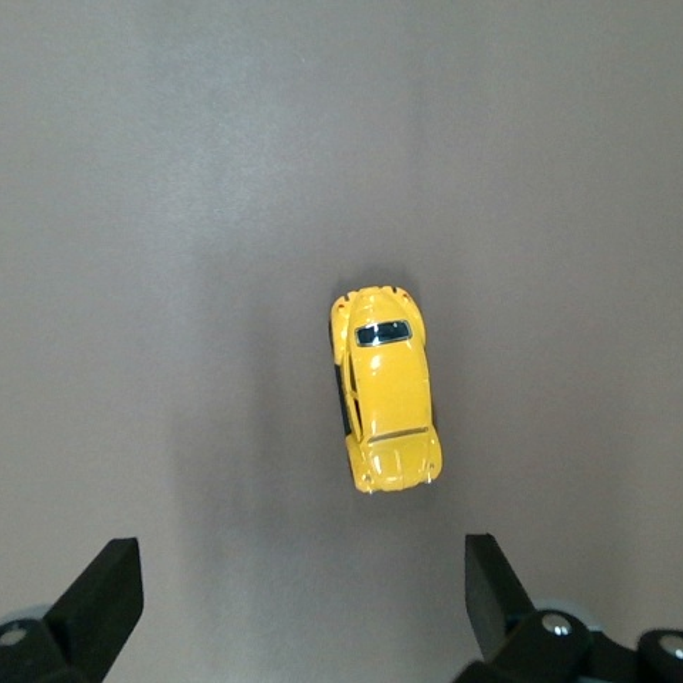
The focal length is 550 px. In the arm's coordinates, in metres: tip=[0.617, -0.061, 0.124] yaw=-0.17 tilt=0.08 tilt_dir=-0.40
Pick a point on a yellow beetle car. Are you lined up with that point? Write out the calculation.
Yellow beetle car: at (377, 335)
Spot straight below the gripper: (301, 422)
Offset right in the image ≈ 0.037 m
Offset up in the image ≈ 0.049 m
Image right, in the arm's axes = (cos(yaw), sin(yaw)) = (cos(-0.17), sin(-0.17)) = (0.986, -0.169)
Image up, in the arm's axes = (-sin(yaw), cos(yaw)) = (0.169, 0.986)
Move = offset right × image right + offset up × image up = 0.037 × (0.986, -0.169) + 0.049 × (0.169, 0.986) = (0.045, 0.042) m
Goal = tip + move = (0.617, -0.061) + (0.045, 0.042) = (0.662, -0.019) m
Distance to move = √(0.045² + 0.042²) = 0.062 m
Lined up (within 0.02 m)? 0.062 ≥ 0.02, so no
